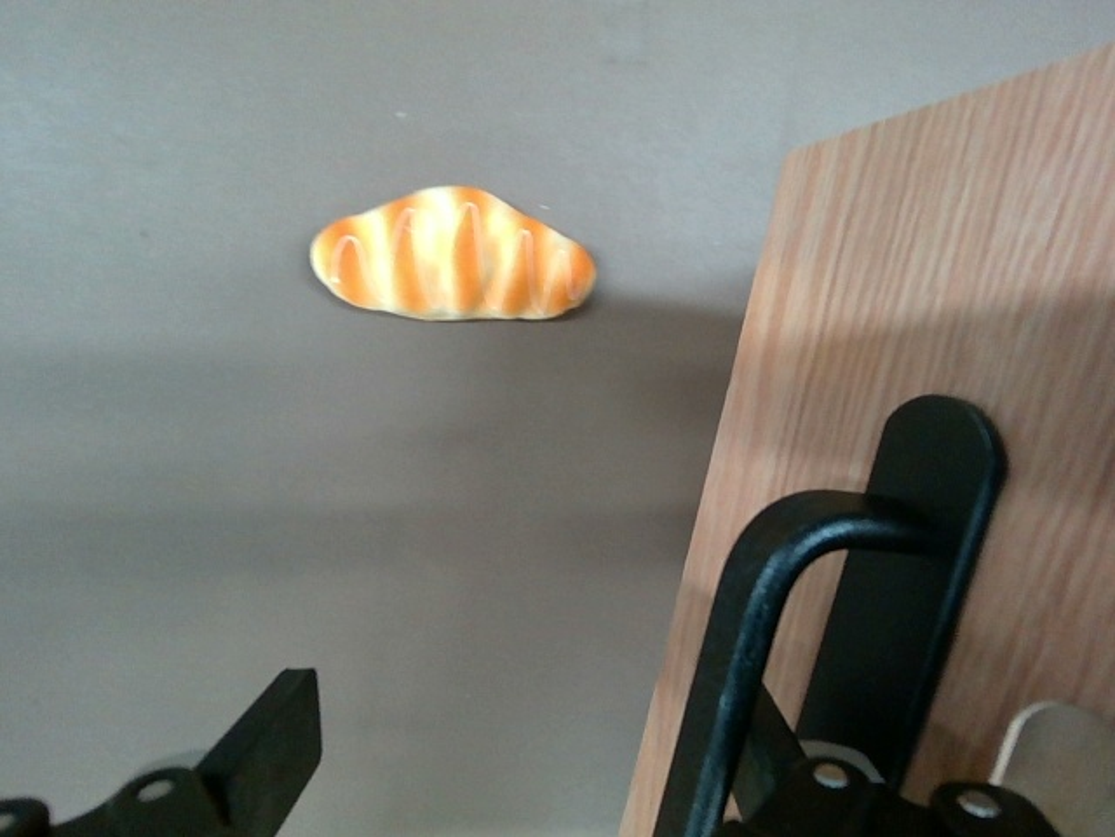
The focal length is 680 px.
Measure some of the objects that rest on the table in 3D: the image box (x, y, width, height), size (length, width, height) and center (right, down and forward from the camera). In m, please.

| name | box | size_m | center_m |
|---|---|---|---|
| toy bread loaf | [310, 187, 286, 134] | [0.130, 0.060, 0.038] | [-0.049, -0.079, 0.330] |

